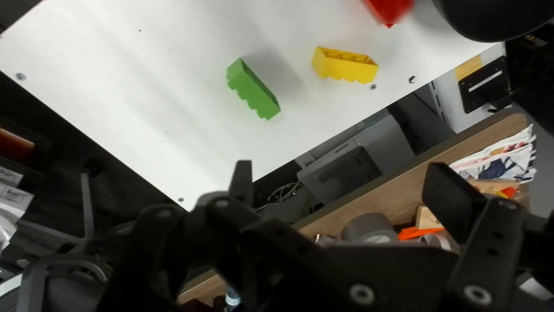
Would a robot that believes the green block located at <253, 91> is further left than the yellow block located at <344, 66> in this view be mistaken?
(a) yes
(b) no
b
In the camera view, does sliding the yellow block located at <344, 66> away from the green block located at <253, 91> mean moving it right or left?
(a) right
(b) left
a
